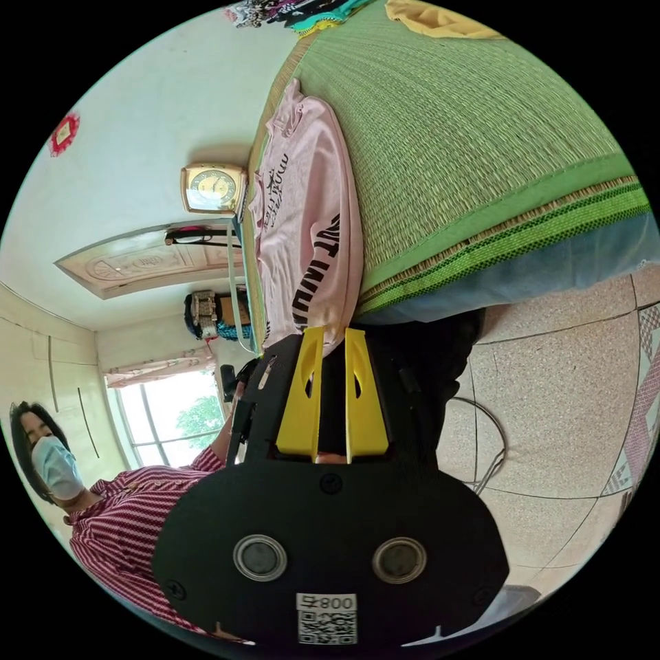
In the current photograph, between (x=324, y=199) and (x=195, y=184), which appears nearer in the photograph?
(x=324, y=199)

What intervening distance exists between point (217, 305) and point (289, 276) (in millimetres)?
2061

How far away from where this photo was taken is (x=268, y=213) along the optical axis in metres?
0.455

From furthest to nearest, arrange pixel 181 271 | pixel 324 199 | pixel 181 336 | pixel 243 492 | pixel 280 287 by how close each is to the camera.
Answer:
pixel 181 336
pixel 181 271
pixel 280 287
pixel 324 199
pixel 243 492

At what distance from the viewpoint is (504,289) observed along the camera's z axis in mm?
88

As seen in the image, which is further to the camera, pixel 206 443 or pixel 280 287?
pixel 206 443

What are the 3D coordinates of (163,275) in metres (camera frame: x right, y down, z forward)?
(-1.676, -0.597, 1.422)

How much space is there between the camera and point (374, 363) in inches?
3.58

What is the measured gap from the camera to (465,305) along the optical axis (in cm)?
12.2

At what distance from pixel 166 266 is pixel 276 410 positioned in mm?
2029

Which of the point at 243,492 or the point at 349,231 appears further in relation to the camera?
the point at 349,231

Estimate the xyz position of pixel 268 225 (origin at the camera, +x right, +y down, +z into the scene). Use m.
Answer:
(-0.177, -0.302, 0.466)

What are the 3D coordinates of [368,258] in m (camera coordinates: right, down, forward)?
(0.028, -0.062, 0.146)

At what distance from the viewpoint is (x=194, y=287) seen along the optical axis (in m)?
1.760

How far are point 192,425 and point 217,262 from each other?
2.425m

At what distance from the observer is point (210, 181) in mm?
651

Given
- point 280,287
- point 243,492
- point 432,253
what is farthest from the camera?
point 280,287

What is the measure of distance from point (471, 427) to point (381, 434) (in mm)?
722

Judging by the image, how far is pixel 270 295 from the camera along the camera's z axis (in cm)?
50.1

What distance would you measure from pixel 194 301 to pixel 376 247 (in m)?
2.248

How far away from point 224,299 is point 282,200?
6.795ft

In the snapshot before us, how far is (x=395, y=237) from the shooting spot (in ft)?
0.391

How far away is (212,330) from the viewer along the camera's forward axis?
6.559 feet
